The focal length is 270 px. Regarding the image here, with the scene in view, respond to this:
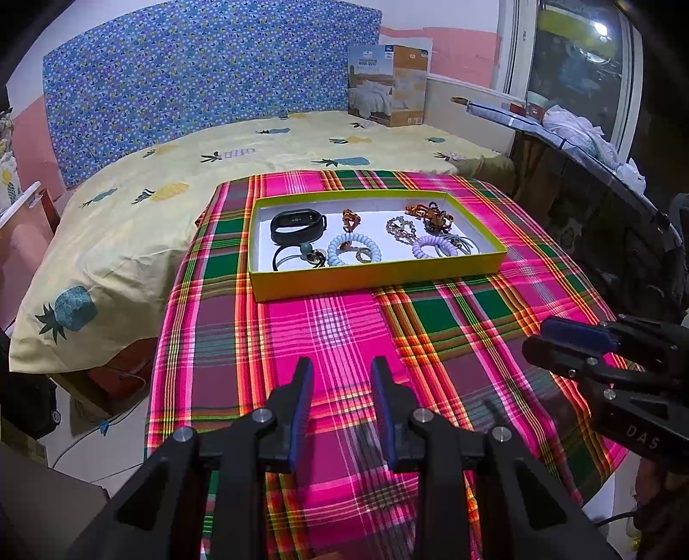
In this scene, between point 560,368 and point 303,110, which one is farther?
point 303,110

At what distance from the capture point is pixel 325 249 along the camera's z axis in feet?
0.95

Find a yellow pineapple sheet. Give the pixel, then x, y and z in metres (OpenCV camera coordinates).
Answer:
(193,172), at (-0.453, -0.380, 0.664)

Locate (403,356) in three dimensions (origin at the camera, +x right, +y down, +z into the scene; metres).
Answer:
(0.050, 0.048, 0.204)

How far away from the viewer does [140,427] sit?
21.22 inches

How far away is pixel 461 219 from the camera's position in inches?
13.37

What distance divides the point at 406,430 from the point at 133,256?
532mm

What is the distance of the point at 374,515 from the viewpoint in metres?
0.12

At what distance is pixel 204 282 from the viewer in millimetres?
246

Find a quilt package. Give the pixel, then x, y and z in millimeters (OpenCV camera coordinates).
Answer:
(387, 86), at (256, -1138, 1094)

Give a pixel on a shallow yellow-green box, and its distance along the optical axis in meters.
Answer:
(374, 276), 0.240 meters

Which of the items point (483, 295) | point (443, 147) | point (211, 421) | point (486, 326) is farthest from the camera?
point (443, 147)

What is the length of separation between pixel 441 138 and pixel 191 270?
143.2cm

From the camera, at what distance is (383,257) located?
0.28m

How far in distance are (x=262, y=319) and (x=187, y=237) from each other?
0.34 metres

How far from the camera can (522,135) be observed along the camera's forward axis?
533mm

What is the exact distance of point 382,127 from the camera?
4.041ft

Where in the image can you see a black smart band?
(298, 224)

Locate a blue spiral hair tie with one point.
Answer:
[354,250]

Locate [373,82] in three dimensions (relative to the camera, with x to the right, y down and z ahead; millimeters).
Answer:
(187, -1217, 1136)

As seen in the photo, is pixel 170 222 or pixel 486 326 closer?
pixel 486 326

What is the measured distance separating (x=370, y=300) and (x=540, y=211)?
53.78 inches

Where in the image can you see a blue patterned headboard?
[206, 78]
